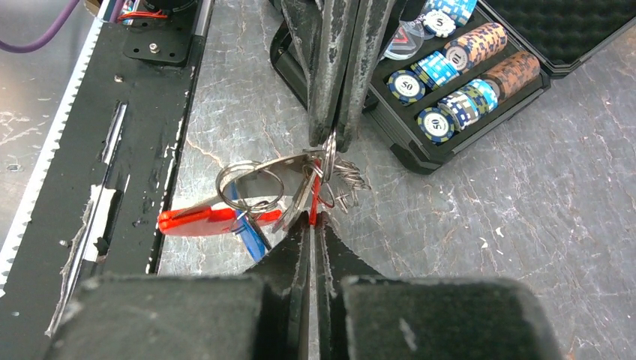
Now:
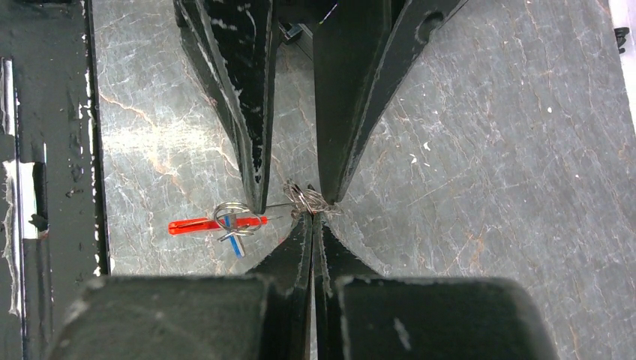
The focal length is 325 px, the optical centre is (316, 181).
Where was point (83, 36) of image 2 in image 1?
[186, 92]
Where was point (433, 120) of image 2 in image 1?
[506, 205]
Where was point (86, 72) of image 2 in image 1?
[180, 120]
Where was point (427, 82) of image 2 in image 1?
[500, 166]
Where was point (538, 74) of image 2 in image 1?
[627, 173]
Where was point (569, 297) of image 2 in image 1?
out of view
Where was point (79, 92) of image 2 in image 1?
[170, 135]
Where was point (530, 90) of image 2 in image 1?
[620, 188]
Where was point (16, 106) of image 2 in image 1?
[118, 141]
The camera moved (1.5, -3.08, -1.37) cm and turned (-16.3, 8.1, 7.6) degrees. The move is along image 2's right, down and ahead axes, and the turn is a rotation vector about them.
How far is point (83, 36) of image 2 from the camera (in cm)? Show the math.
In image 1: (186, 92)
Lens distortion: small
With the camera's turn undone = (186, 92) rotated by (16.3, -8.1, -7.6) degrees = (87, -5)
Disparity in y = -5 - 36 = -41 px
Pixels from centre = -5 - 181 = -186 px
Depth = (focal length · move down - pixels from centre · move ahead) / disparity = (325 · (-3.08) - (-186) · (-1.37)) / (-41) = (-1001 - 254.82) / (-41) = -1255.82 / (-41) = 30.6 cm
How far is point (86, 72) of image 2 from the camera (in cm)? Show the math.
In image 1: (180, 120)
Lens distortion: small
With the camera's turn undone = (180, 120) rotated by (16.3, -8.1, -7.6) degrees = (90, 33)
Disparity in y = 33 - 72 = -39 px
Pixels from centre = 33 - 181 = -148 px
Depth = (focal length · move down - pixels from centre · move ahead) / disparity = (325 · (-3.08) - (-148) · (-1.37)) / (-39) = (-1001 - 202.76) / (-39) = -1203.76 / (-39) = 30.9 cm
